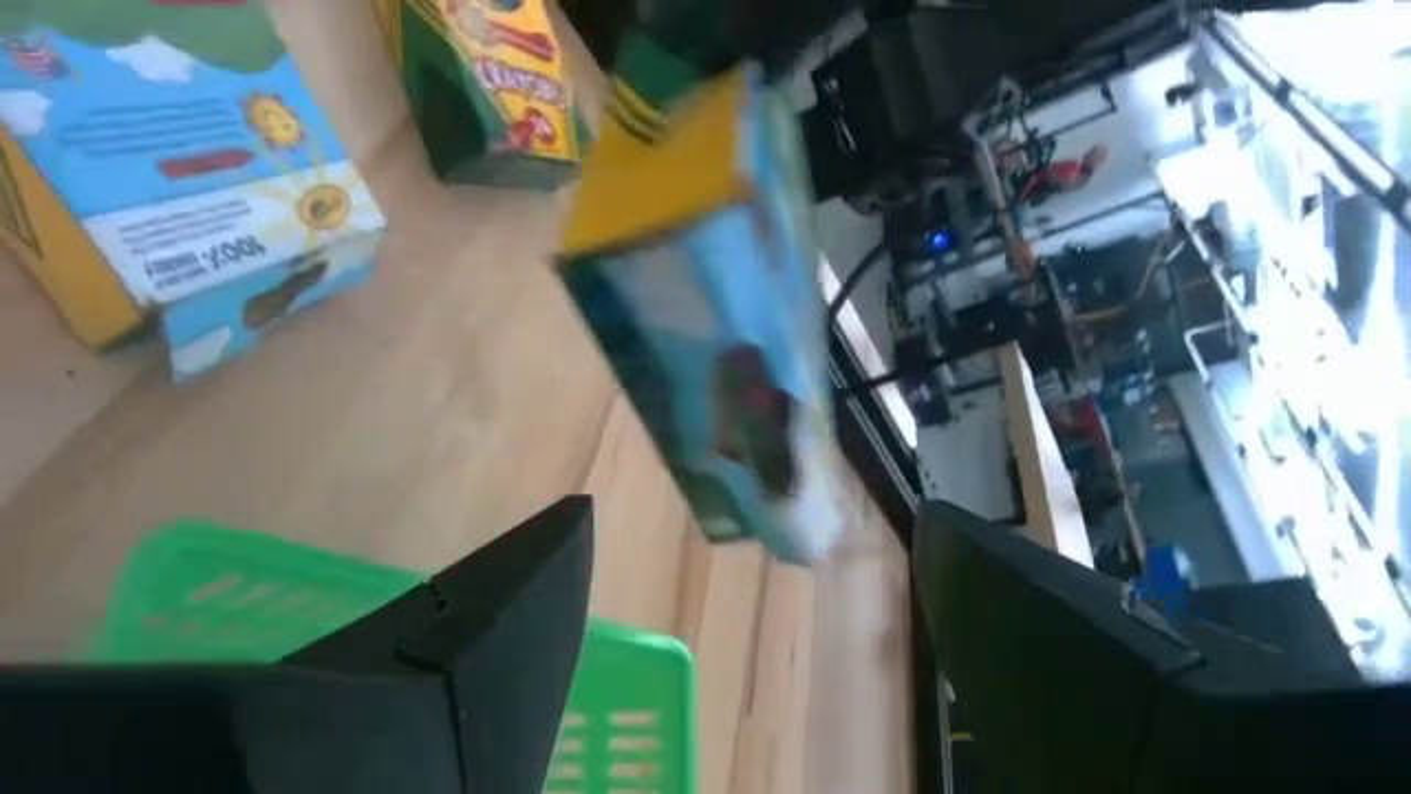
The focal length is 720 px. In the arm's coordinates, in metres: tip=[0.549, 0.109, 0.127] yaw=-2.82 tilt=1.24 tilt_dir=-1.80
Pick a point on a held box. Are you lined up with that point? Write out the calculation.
Held box: pixel (706, 331)
Spot straight below the gripper: (278, 645)
Offset right in the image ≈ -0.027 m, after correcting for the viewing angle (in raw pixels, the point is right of the landing spot)
Offset up in the image ≈ 0.016 m
Image right, in the arm's axes = (cos(yaw), sin(yaw)) = (cos(-2.82), sin(-2.82)) = (-0.949, -0.316)
Image up, in the arm's axes = (-sin(yaw), cos(yaw)) = (0.316, -0.949)
Move = offset right * image right + offset up * image up = -0.027 * (-0.949, -0.316) + 0.016 * (0.316, -0.949) = (0.031, -0.007) m
Target = tip + move = (0.549, 0.109) + (0.031, -0.007) = (0.580, 0.102) m
Length of the move = sqrt(0.031^2 + (-0.007)^2) = 0.032 m
Lined up (within 0.02 m)? 0.032 >= 0.02, so no
